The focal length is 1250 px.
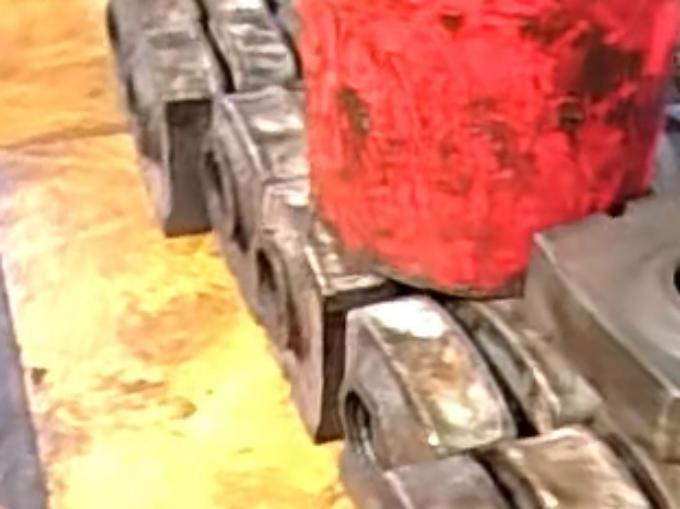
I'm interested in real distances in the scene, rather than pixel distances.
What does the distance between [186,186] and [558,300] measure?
542 millimetres

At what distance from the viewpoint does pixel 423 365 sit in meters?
0.882

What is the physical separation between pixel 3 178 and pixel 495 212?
74.5 centimetres

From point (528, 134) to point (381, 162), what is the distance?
11.5 cm

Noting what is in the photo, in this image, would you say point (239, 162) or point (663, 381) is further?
point (239, 162)

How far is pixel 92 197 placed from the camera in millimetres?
1397

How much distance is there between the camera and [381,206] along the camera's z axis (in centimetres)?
92.2

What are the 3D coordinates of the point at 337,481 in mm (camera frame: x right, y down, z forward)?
(-1, 188, 1058)

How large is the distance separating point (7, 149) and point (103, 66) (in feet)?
0.674

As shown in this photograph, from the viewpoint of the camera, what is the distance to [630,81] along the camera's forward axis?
33.30 inches

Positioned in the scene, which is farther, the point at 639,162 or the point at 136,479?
the point at 136,479

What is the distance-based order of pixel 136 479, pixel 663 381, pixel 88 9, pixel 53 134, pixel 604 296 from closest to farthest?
pixel 663 381, pixel 604 296, pixel 136 479, pixel 53 134, pixel 88 9

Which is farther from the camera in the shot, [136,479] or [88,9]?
[88,9]

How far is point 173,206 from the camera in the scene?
4.384 ft

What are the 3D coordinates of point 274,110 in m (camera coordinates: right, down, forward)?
(-0.061, -0.135, 1.177)

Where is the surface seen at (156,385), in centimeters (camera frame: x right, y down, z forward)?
(-16.2, 11.6, 114.6)

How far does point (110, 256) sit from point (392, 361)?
49.9cm

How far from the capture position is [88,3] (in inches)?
68.80

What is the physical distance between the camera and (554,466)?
0.806 metres

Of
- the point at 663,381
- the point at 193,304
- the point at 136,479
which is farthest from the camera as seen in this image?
the point at 193,304

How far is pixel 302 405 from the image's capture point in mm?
1104

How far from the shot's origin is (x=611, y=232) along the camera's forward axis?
2.891ft

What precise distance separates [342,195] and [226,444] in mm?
275
